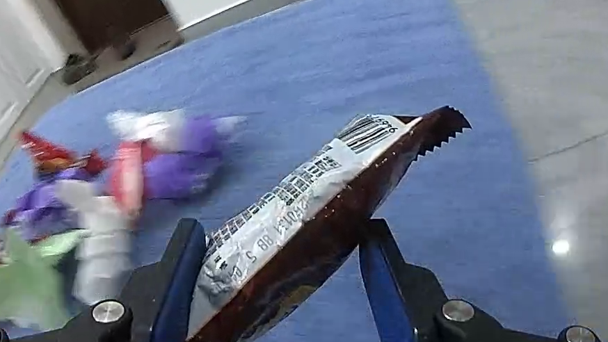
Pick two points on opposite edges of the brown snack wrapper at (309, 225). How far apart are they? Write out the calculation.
Real span ≈ 2.6 cm
Opposite edges: (277, 185), (340, 264)
Span in pixels = sqrt((340 - 277)^2 + (264 - 185)^2) = 101 px
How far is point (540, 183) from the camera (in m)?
0.673
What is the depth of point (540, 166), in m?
0.696
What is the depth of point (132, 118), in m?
0.343
